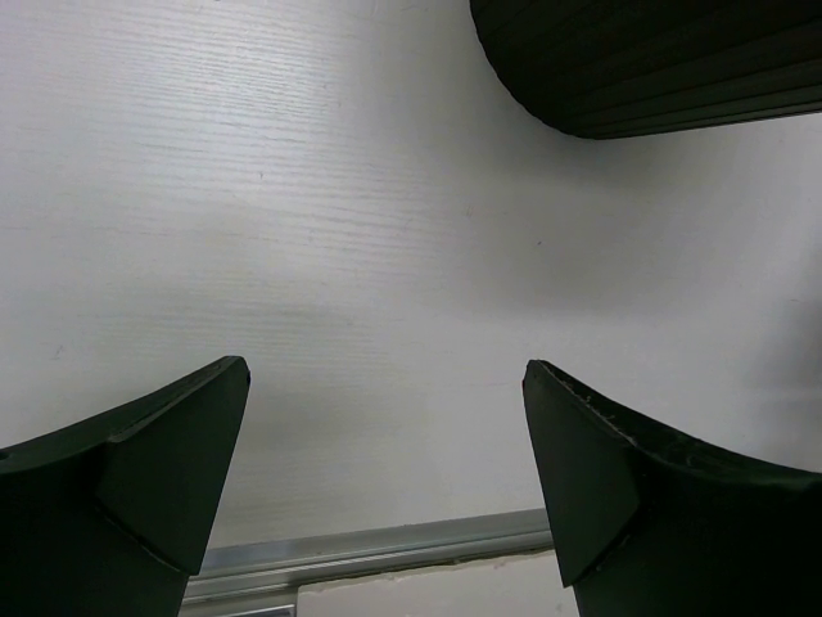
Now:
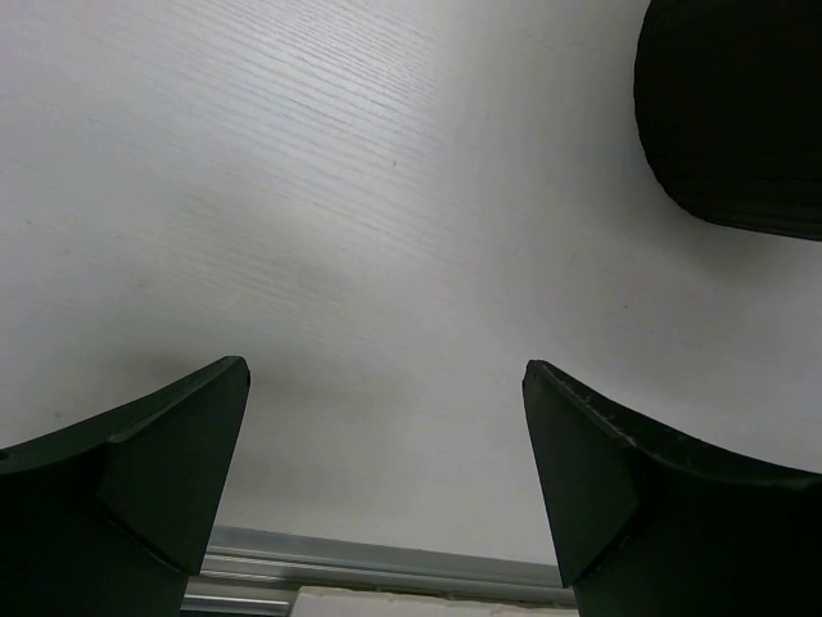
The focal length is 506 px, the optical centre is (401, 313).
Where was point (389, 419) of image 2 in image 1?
[335, 411]
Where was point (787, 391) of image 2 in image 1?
[738, 279]
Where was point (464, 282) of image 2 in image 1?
[366, 264]
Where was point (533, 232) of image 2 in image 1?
[420, 198]
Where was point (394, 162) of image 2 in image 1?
[260, 173]
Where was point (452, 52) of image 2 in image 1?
[283, 54]
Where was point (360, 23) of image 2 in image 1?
[185, 56]
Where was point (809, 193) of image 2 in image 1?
[642, 88]
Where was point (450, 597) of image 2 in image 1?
[452, 562]
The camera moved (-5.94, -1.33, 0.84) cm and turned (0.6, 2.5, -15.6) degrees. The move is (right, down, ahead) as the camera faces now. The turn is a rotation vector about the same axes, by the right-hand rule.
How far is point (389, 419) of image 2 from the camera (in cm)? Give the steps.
In image 1: (335, 411)
Lens distortion: small
With the camera's turn undone = (335, 411) rotated by (-0.6, -2.5, 15.6) degrees = (288, 393)
Shift in x = 288 − 389 = -101 px
Pixels from centre = 288 − 401 = -113 px
Depth = (focal length × move right − pixels from centre × move ahead) ÷ shift = (506 × (-5.94) − (-113) × 0.84) ÷ (-101) = (-3005.64 − (-94.92)) ÷ (-101) = -2910.72 ÷ (-101) = 28.8 cm
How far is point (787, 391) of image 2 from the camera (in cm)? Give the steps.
In image 1: (738, 279)
Lens distortion: small
With the camera's turn undone = (738, 279) rotated by (-0.6, -2.5, 15.6) degrees = (703, 372)
Shift in x = 703 − 787 = -84 px
Pixels from centre = 703 − 401 = 302 px
Depth = (focal length × move right − pixels from centre × move ahead) ÷ shift = (506 × (-5.94) − 302 × 0.84) ÷ (-84) = (-3005.64 − 253.68) ÷ (-84) = -3259.32 ÷ (-84) = 38.8 cm
